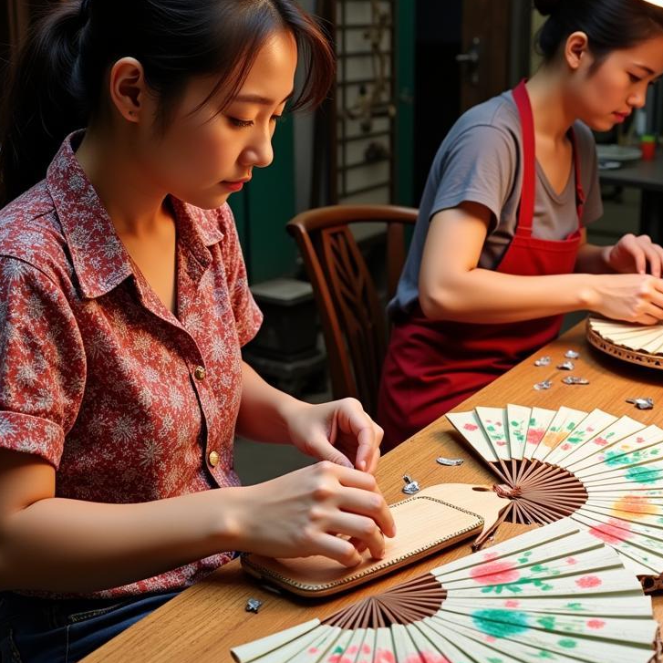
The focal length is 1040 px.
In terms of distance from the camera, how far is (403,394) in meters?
2.12

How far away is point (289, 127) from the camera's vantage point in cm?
451

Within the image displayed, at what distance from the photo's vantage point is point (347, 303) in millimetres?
2297

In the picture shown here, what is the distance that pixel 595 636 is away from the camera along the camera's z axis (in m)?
0.88

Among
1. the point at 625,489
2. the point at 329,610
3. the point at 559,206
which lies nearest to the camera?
the point at 329,610

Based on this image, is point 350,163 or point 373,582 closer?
point 373,582

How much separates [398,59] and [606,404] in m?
4.08

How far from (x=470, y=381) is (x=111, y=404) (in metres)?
0.99

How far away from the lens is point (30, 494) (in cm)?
107

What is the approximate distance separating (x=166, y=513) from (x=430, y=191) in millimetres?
1215

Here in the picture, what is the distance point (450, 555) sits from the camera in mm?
1115

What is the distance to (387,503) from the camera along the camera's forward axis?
121 centimetres

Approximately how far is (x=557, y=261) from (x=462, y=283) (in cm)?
33

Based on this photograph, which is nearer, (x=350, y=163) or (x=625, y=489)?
(x=625, y=489)

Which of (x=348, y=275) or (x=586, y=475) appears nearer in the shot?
(x=586, y=475)

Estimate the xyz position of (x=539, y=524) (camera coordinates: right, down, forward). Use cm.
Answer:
(24, 22, 117)

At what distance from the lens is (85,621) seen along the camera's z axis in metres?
1.21

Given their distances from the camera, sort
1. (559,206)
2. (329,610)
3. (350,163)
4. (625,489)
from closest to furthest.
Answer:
(329,610)
(625,489)
(559,206)
(350,163)

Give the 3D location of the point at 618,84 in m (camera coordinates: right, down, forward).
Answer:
(0.56, -0.48, 2.00)

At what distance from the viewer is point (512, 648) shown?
2.81 feet

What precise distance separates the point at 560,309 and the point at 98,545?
1093mm

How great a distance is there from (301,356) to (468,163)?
2280 millimetres

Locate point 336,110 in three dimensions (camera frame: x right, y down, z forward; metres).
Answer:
(0.02, -0.97, 4.58)
